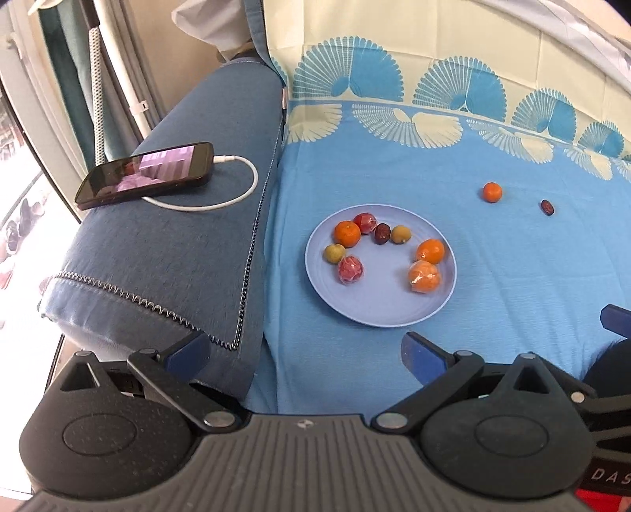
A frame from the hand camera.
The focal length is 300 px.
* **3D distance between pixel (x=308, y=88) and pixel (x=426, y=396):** 700 millimeters
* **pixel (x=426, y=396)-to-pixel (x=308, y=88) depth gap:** 535 millimeters
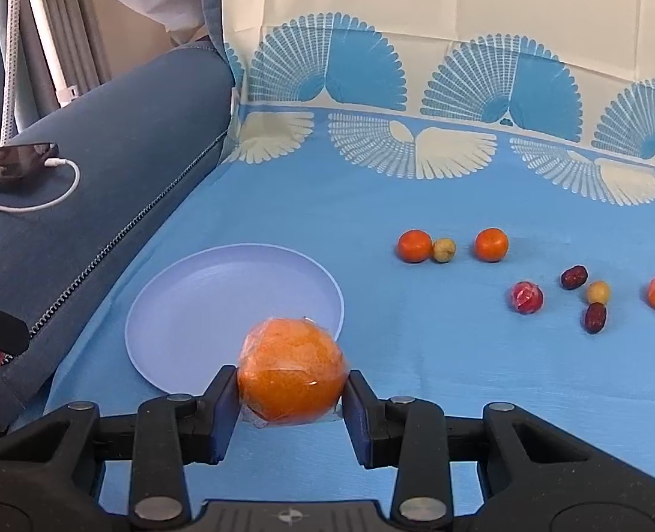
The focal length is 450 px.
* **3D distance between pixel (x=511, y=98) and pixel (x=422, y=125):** 161 millimeters
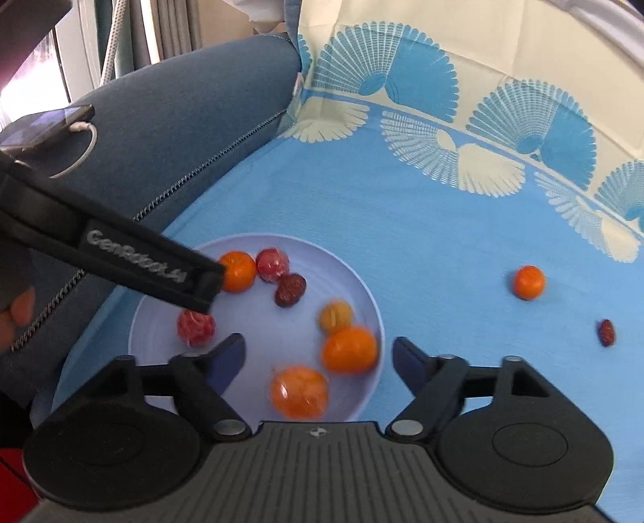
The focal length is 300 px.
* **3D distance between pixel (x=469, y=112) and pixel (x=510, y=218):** 220 millimeters
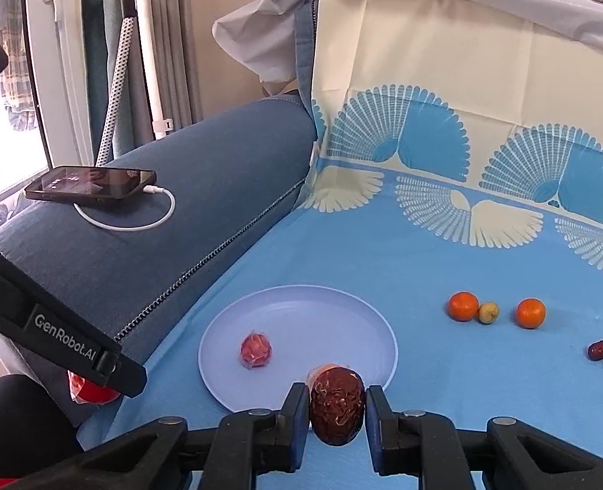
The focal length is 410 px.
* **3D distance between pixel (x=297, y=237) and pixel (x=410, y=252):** 175 millimeters
